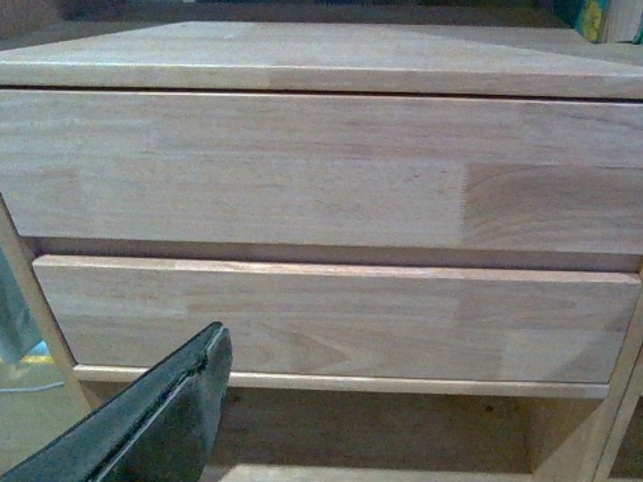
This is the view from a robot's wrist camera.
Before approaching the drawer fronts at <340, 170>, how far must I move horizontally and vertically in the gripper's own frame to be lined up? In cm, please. left 4.7 centimetres and down 9.3 centimetres
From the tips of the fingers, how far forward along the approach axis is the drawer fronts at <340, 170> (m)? 0.306 metres
